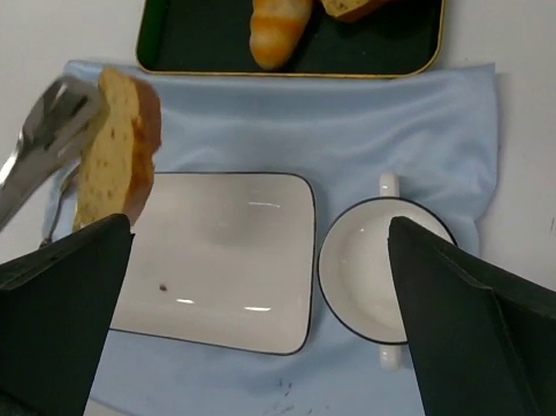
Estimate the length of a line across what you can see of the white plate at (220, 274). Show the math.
Real size ≈ 15.2 cm
Opposite edges: (207, 342), (233, 174)
Apparent size = √((233 − 207)² + (342 − 174)²) = 170 px
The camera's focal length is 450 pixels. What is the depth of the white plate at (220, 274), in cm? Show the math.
Depth = focal length × real size ÷ apparent size = 450 × 15.2 ÷ 170 = 40.2 cm
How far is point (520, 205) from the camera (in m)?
0.352
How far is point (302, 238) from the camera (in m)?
0.385
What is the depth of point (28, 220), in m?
0.533
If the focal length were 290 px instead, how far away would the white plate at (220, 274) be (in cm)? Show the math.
Depth = focal length × real size ÷ apparent size = 290 × 15.2 ÷ 170 = 25.9 cm
